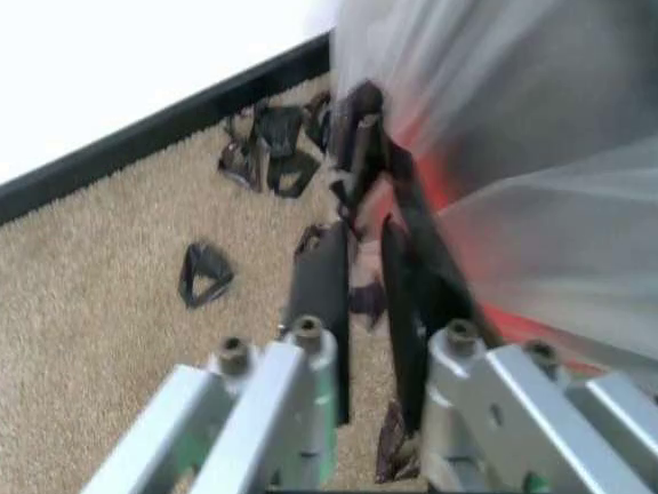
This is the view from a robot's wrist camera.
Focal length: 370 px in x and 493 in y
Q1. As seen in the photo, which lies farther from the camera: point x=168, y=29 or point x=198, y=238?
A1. Point x=198, y=238

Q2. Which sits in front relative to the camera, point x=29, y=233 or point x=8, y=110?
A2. Point x=8, y=110

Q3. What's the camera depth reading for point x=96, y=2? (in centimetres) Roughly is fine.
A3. 33 centimeters

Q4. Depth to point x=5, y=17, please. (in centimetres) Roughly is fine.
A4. 31 centimeters

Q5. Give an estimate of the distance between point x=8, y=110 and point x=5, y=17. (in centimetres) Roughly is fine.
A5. 9 centimeters

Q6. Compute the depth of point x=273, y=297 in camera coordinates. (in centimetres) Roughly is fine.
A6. 45 centimeters

